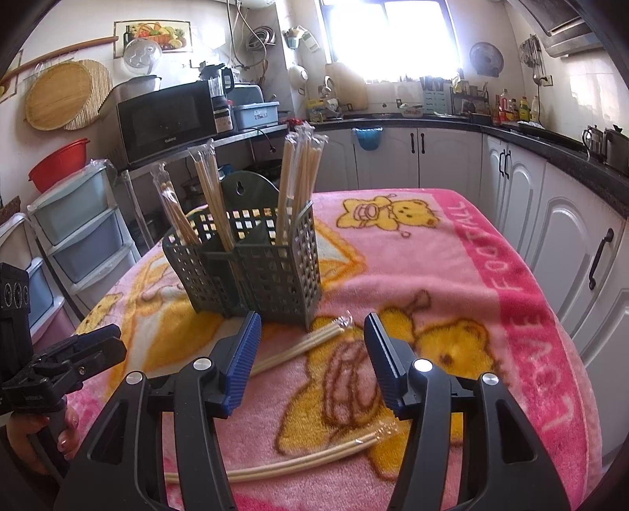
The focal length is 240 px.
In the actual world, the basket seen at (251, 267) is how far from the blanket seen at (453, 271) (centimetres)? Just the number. 26.2
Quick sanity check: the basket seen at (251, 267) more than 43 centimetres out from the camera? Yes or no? no
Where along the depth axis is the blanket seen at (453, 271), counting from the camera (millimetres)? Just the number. 294
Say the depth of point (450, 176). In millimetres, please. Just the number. 1242
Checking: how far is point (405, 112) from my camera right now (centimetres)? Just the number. 142.6
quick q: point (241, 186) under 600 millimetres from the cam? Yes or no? yes
